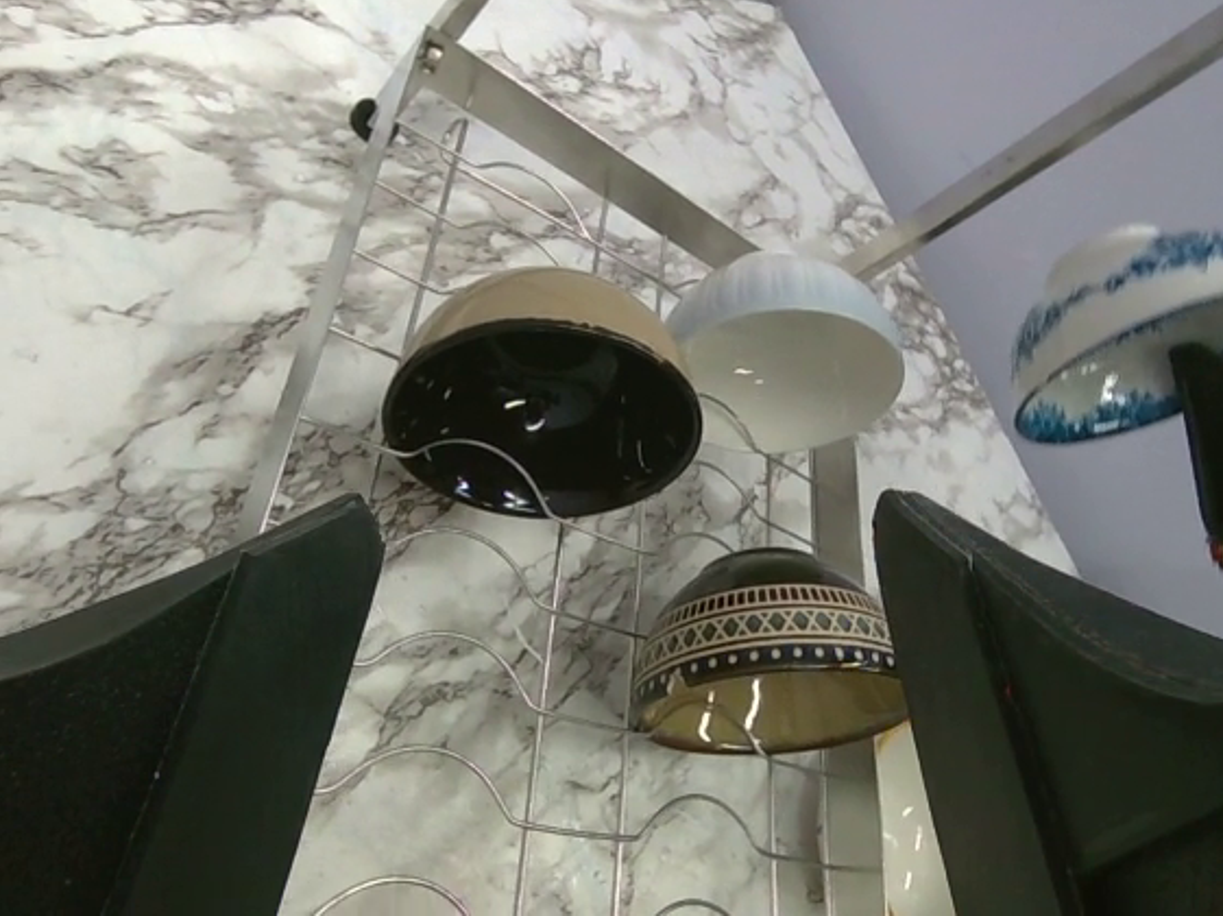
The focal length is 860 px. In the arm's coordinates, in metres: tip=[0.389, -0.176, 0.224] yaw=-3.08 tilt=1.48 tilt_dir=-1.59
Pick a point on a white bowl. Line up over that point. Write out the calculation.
White bowl: pixel (792, 347)
Spot straight below the gripper: (240, 723)
Error right in the picture ~ 0.159 m
Error up in the picture ~ 0.163 m
Picture right, in the arm's axes = (cos(yaw), sin(yaw)) = (cos(-3.08), sin(-3.08)) = (-0.998, -0.062)
Picture up, in the arm's axes = (-sin(yaw), cos(yaw)) = (0.062, -0.998)
Move = error right * picture right + error up * picture up = 0.159 * (-0.998, -0.062) + 0.163 * (0.062, -0.998) = (-0.149, -0.173) m
Goal = tip + move = (0.389, -0.176) + (-0.149, -0.173) = (0.240, -0.349) m
Length of the move = sqrt((-0.149)**2 + (-0.173)**2) = 0.228 m
Lined up before moving (within 0.02 m)? 0.228 >= 0.02, so no
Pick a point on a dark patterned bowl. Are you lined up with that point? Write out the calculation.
Dark patterned bowl: pixel (772, 644)
Spot straight below the gripper: (240, 723)
Error right in the picture ~ 0.132 m
Error up in the picture ~ 0.024 m
Picture right, in the arm's axes = (cos(yaw), sin(yaw)) = (cos(-3.08), sin(-3.08)) = (-0.998, -0.062)
Picture up, in the arm's axes = (-sin(yaw), cos(yaw)) = (0.062, -0.998)
Move = error right * picture right + error up * picture up = 0.132 * (-0.998, -0.062) + 0.024 * (0.062, -0.998) = (-0.130, -0.032) m
Goal = tip + move = (0.389, -0.176) + (-0.130, -0.032) = (0.259, -0.208) m
Length of the move = sqrt((-0.130)**2 + (-0.032)**2) = 0.134 m
Lined up (within 0.02 m)? 0.134 >= 0.02, so no
